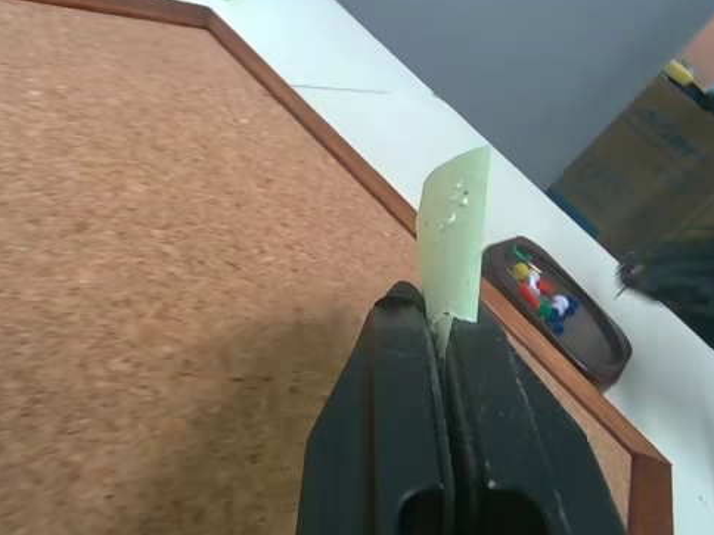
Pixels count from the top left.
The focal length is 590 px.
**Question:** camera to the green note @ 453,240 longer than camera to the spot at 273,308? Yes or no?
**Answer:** No.

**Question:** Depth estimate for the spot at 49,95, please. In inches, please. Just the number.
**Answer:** 6.4

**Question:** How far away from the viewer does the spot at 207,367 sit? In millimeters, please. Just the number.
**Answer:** 128

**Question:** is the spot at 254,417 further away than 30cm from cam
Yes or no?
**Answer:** No.

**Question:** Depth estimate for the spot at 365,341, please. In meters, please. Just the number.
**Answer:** 0.078

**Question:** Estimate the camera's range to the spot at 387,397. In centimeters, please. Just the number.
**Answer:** 6.6

